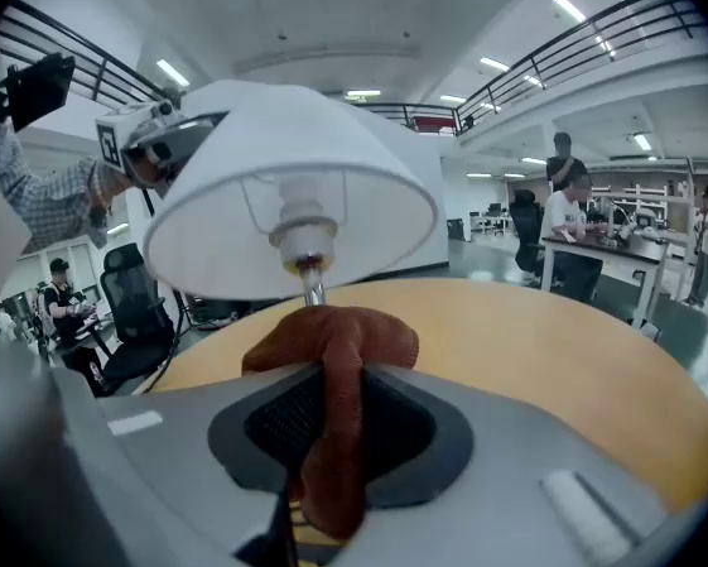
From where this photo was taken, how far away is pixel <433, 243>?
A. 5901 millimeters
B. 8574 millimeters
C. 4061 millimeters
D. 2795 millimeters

D.

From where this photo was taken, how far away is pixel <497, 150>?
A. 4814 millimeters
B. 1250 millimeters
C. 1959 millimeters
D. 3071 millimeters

D.

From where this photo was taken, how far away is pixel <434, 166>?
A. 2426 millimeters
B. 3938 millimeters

A.

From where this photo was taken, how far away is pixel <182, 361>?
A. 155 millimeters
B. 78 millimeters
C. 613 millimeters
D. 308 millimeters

D.

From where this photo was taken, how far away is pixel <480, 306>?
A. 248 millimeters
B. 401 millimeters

B.

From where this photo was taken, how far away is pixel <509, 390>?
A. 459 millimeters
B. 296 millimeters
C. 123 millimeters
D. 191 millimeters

D.

